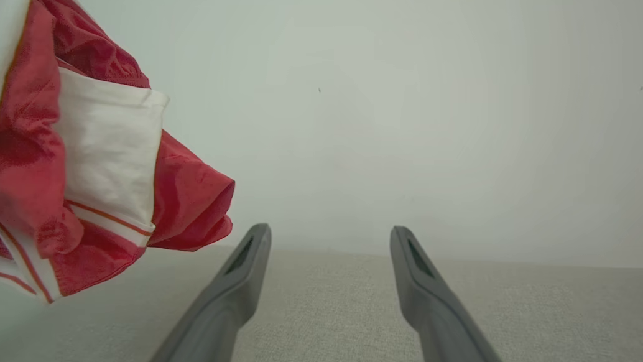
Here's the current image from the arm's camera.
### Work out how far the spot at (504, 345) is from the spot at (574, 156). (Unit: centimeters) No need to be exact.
Straight line: 43 centimeters.

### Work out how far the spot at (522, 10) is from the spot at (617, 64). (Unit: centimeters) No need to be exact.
Straight line: 17 centimeters.

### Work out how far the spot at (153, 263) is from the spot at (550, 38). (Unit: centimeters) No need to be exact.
Straight line: 72 centimeters.

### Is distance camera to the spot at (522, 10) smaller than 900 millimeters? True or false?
True

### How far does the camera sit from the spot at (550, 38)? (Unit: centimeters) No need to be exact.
The depth is 47 centimeters.

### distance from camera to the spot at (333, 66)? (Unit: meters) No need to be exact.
The camera is 0.60 meters from the spot at (333, 66).

